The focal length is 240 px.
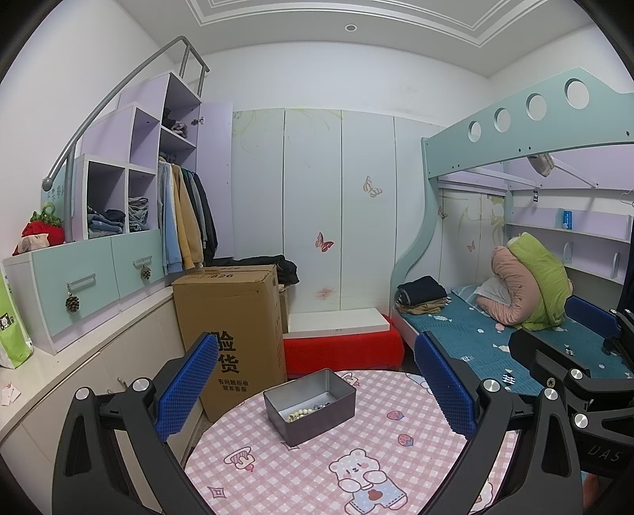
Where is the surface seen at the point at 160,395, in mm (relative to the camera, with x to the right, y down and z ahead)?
(-56, 46, 65)

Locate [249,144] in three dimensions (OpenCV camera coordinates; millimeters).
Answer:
(-484, -846, 1513)

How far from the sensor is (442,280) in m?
1.797

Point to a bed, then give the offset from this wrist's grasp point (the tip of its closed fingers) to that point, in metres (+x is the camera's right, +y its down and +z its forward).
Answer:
(495,340), offset (0.983, 0.380, 0.930)

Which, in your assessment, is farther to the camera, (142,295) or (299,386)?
(142,295)

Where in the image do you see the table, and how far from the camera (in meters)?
(396,467), 0.269 meters

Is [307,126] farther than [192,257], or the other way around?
[307,126]

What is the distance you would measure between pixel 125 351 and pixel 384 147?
6.165ft

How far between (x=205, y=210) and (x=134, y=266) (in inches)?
26.79

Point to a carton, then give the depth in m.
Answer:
[234, 321], 0.976 m

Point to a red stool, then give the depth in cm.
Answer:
[344, 349], 144.3 cm

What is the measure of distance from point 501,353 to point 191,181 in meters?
1.954

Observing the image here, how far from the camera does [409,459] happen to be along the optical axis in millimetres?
280

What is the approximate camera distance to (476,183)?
5.315ft

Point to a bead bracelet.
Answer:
(297, 414)

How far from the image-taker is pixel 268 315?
0.992 m

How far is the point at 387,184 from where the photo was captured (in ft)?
5.377

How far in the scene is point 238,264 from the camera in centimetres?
151.6

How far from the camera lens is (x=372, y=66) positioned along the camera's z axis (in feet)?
4.772

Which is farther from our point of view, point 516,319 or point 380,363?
point 380,363

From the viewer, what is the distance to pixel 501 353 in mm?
926

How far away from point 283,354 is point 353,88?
191.7 cm
